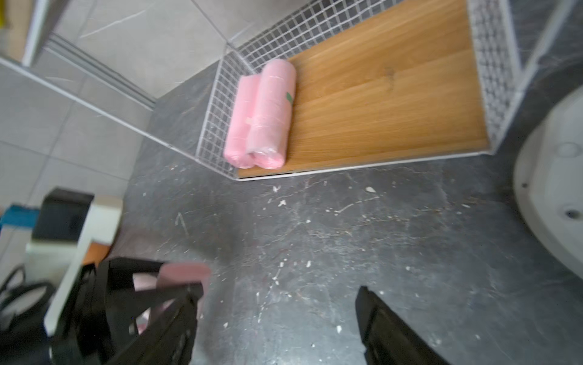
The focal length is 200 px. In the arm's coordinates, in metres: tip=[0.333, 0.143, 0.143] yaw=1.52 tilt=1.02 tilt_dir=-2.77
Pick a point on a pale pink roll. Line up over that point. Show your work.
Pale pink roll: pixel (276, 90)
Going straight down, the gripper lands at: (359, 291)
Offset right in the picture: about -0.055 m
Offset up in the picture: about 0.218 m
Picture right, in the arm's axes = (cos(yaw), sin(yaw)) = (cos(1.52), sin(1.52)) = (0.051, 0.999)
Picture up, in the arm's axes = (-sin(yaw), cos(yaw)) = (-0.999, 0.051)
Move = offset right * picture right + offset up * picture up = -0.055 * (0.051, 0.999) + 0.218 * (-0.999, 0.051) = (-0.221, -0.044) m
New position = tip + move = (0.333, 0.143) + (-0.221, -0.044) = (0.112, 0.099) m
Length of the move = sqrt((-0.221)^2 + (-0.044)^2) = 0.225 m
Lined up already (within 0.02 m)? 0.225 >= 0.02, so no
